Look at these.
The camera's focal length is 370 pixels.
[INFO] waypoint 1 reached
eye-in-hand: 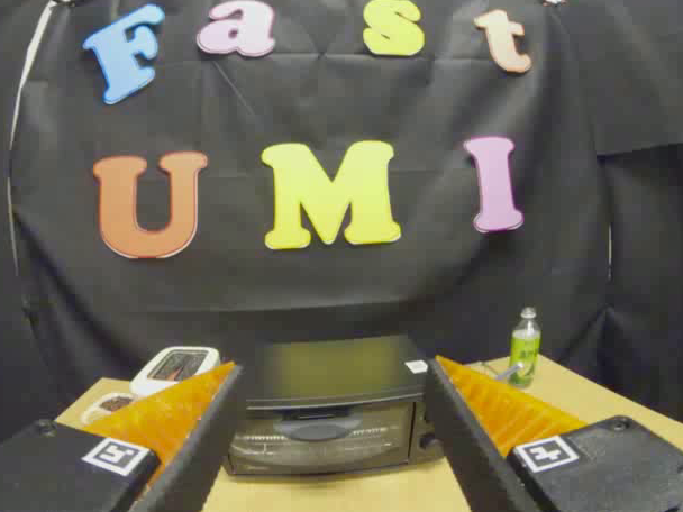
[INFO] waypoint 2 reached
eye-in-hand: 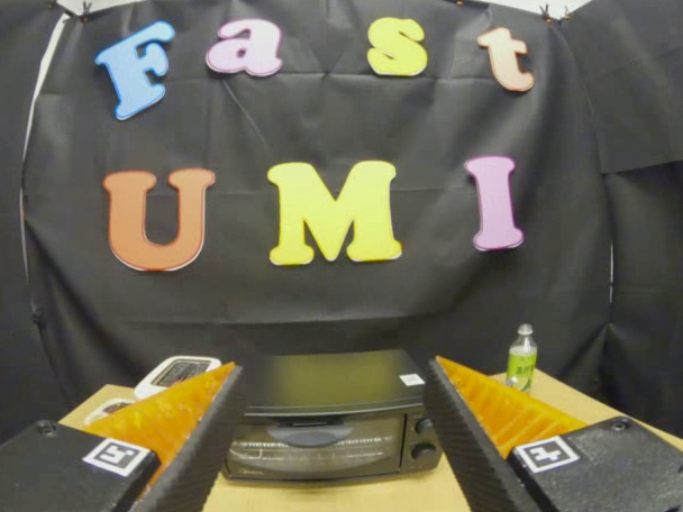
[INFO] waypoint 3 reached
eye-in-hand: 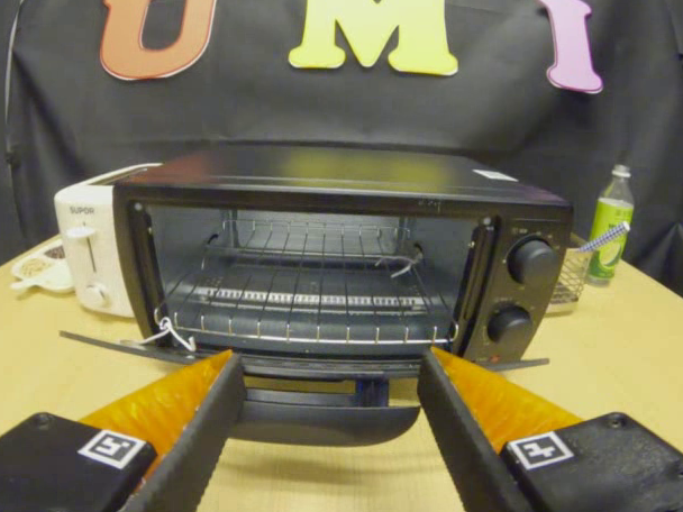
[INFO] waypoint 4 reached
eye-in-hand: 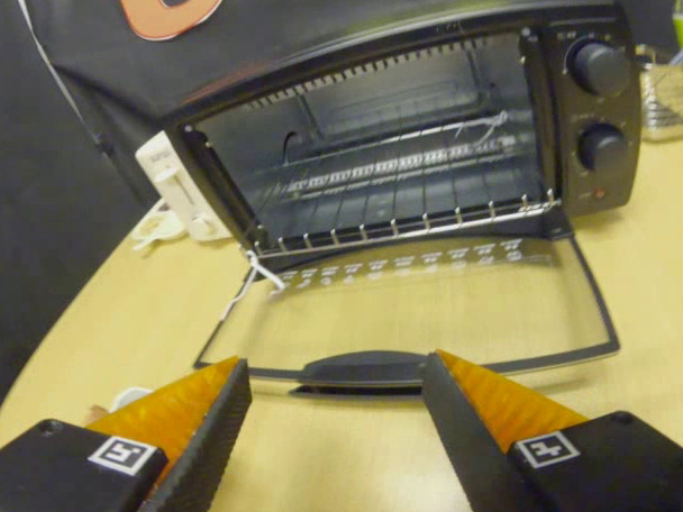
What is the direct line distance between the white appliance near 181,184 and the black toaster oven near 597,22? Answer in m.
0.410
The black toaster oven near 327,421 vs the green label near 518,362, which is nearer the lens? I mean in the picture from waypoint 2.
black toaster oven
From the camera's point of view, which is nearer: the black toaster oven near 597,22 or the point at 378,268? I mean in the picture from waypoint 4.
black toaster oven near 597,22
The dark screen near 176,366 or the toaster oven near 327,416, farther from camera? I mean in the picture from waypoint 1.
dark screen
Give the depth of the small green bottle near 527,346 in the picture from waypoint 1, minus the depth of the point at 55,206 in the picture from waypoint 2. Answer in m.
-0.147
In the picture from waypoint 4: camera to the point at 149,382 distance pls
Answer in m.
0.292
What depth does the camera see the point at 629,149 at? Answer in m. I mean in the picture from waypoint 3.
0.643
